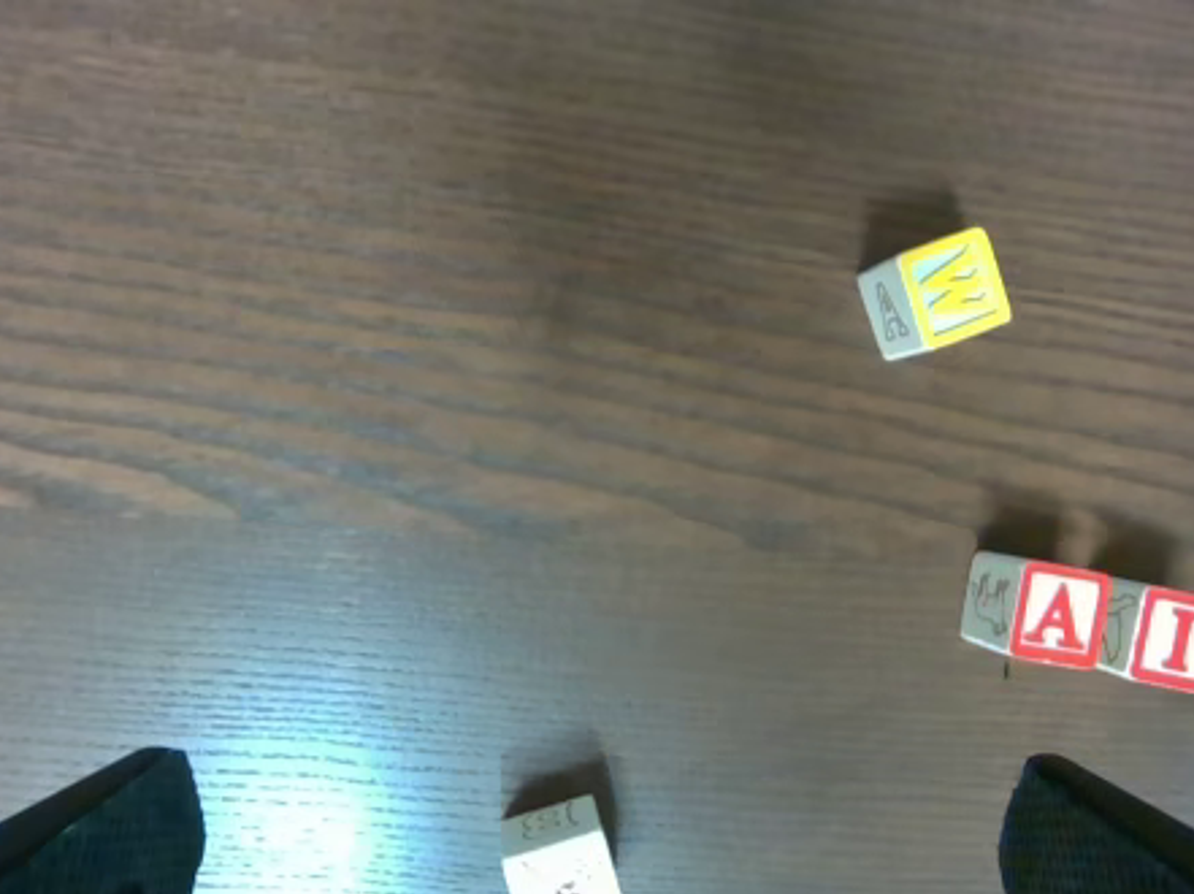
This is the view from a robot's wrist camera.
4 cm of clearance, enough for the yellow block?
[A] Yes [B] No
A

What's the camera's distance to the yellow block?
[A] 14.8 cm [B] 26.0 cm
B

